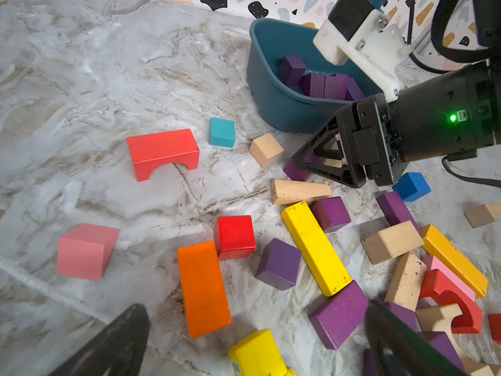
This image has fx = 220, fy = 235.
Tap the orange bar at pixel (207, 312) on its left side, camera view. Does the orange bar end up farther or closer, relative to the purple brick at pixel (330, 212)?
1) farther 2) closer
2
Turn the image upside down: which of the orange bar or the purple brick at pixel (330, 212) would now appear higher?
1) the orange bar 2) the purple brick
1
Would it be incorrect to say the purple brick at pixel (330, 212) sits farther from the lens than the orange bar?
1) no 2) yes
1
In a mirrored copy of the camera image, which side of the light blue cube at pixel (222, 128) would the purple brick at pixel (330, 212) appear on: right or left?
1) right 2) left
2
